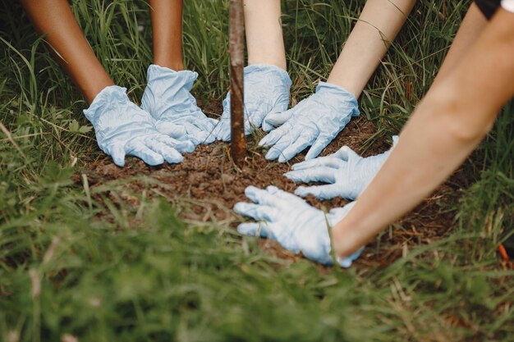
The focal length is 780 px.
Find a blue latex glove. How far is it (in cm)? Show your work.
Pixel: (291, 222)
Edge pixels: (239, 202), (359, 253)
Apparent size = √((359 − 239)² + (253 − 202)²) = 130 px
Physical size ≈ 19.0 cm
Distance = focal length × physical size ÷ apparent size = 780 × 19.0 ÷ 130 = 114.0 cm
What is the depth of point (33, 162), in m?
1.26
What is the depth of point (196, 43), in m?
1.49
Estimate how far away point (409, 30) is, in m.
1.39
